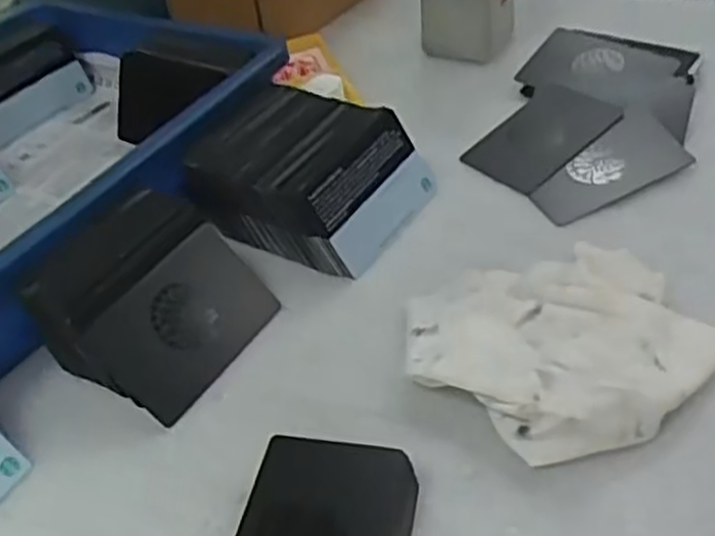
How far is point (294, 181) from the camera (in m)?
0.400
